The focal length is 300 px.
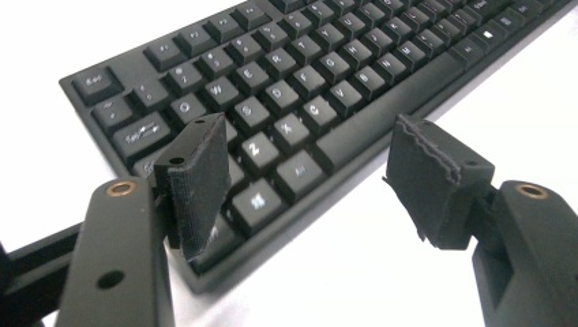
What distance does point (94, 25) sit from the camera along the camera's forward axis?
189 millimetres

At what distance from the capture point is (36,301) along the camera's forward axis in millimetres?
61

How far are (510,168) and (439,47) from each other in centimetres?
8.3

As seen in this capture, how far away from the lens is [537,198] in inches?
2.38

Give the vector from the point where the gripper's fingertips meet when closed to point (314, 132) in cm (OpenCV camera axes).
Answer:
(0.8, -1.1, 4.0)

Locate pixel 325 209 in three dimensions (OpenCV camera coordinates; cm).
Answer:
(1.7, 2.2, 14.5)

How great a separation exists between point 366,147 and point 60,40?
19.4cm

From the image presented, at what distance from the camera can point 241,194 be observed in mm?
126

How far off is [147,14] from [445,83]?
0.643 ft

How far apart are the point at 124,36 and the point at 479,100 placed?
0.232 meters

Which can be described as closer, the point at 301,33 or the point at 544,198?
the point at 544,198

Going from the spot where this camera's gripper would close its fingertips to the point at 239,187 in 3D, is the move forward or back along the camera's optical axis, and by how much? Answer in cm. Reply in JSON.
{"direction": "forward", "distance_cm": 2.2}

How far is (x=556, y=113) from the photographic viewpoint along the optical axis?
191 mm

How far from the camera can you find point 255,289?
0.126 meters

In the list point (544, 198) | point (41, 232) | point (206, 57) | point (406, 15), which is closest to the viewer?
point (544, 198)

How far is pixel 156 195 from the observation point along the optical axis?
7.8cm

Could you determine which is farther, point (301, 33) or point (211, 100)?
point (301, 33)

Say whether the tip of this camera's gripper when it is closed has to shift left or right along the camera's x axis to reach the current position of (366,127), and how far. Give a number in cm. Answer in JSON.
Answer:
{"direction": "right", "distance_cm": 3.4}

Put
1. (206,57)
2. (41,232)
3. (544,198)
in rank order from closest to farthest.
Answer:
(544,198) → (41,232) → (206,57)

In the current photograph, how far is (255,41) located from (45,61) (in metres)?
0.123

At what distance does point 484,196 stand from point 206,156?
7.2 centimetres

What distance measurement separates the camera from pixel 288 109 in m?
0.150

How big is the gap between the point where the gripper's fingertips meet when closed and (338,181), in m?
0.039

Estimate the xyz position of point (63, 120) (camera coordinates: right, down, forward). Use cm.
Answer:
(-12.0, -2.3, 15.6)

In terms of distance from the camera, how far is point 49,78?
167 mm

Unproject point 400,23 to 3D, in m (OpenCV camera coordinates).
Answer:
(0.070, -0.088, 0.186)
